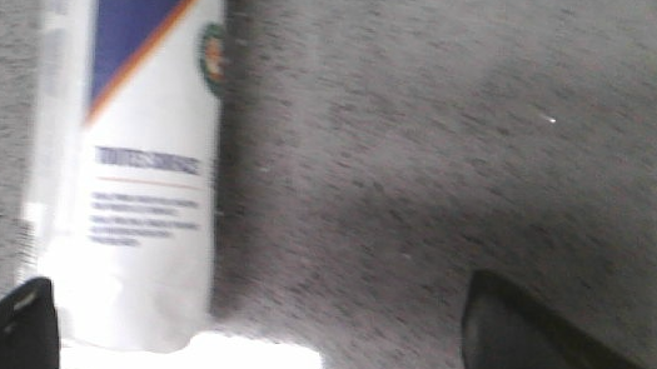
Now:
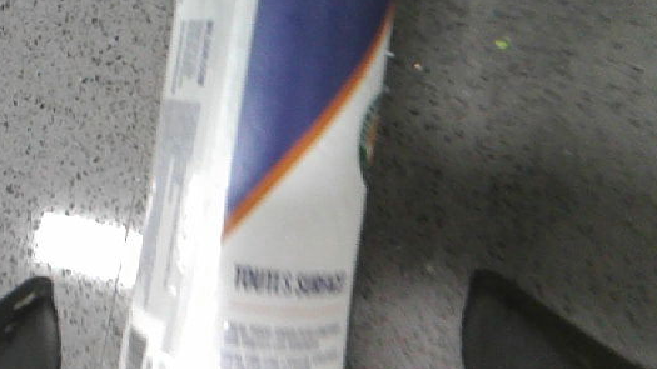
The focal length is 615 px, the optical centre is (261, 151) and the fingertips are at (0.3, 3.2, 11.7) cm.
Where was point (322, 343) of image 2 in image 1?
[182, 212]
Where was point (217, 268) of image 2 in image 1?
[81, 150]
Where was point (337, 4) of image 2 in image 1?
out of view
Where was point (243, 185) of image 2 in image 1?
[97, 83]
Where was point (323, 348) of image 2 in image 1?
[183, 217]
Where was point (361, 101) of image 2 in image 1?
[195, 22]
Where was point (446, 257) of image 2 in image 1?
[302, 170]
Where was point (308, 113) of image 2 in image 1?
[148, 27]
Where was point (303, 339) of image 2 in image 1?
[163, 206]
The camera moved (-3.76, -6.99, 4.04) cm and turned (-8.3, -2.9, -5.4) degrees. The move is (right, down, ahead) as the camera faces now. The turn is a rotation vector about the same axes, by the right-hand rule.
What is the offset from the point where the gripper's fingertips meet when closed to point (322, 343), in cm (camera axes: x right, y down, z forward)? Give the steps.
Match in image 1: (182, 212)
Lens distortion: small
With the camera's turn undone = (182, 212) rotated by (8.3, 2.9, 5.4) degrees = (213, 117)
Shift in y = 117 - 343 = -226 px
Pixels from centre = 117 - 151 = -34 px
Depth = (focal length * move down - pixels from centre * move ahead) / shift = (615 * (-6.99) - (-34) * 4.04) / (-226) = (-4298.85 - (-137.36)) / (-226) = -4161.49 / (-226) = 18.4 cm
Right of the camera = (x - centre x) * depth / focal length = (322 - 261) * 18.4 / 615 = 1.8 cm
Down from the camera = (y - centre y) * depth / focal length = (343 - 151) * 18.4 / 615 = 5.7 cm
From the fingertips = (right, down, depth) - fingertips = (1.8, 5.7, 18.4) - (0.3, 3.2, 11.7) = (1.5, 2.5, 6.7) cm
Would closing now pinch that exact spot? no
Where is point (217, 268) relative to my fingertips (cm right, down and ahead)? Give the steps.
Match in image 1: (81, 150)
Lens distortion: small
With the camera's turn undone = (81, 150) rotated by (8.3, 2.9, 5.4) degrees = (117, 45)
Shift in y = 45 - 268 = -223 px
Pixels from centre = 45 - 151 = -106 px
Depth = (focal length * move down - pixels from centre * move ahead) / shift = (615 * (-6.99) - (-106) * 4.04) / (-223) = (-4298.85 - (-428.24)) / (-223) = -3870.61 / (-223) = 17.4 cm
Right of the camera = (x - centre x) * depth / focal length = (217 - 261) * 17.4 / 615 = -1.2 cm
Down from the camera = (y - centre y) * depth / focal length = (268 - 151) * 17.4 / 615 = 3.3 cm
From the fingertips = (right, down, depth) - fingertips = (-1.2, 3.3, 17.4) - (0.3, 3.2, 11.7) = (-1.5, 0.1, 5.7) cm
Would closing now pinch that exact spot? no
